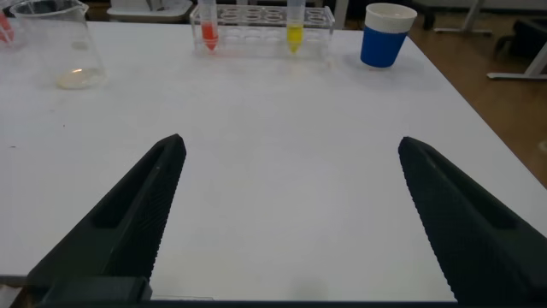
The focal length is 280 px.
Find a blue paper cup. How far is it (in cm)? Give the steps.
Position in the image: (390, 17)
Edges: (363, 33), (405, 38)
Apparent size = sqrt((405 - 363)^2 + (38 - 33)^2) = 42 px
Physical size ≈ 6.5 cm
Depth = focal length * physical size / apparent size = 280 * 6.5 / 42 = 43.3 cm
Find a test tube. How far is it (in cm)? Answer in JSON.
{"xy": [293, 14], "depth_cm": 45.4}
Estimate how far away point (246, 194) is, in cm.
28.3
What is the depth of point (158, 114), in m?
0.378
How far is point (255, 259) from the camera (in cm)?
23.4
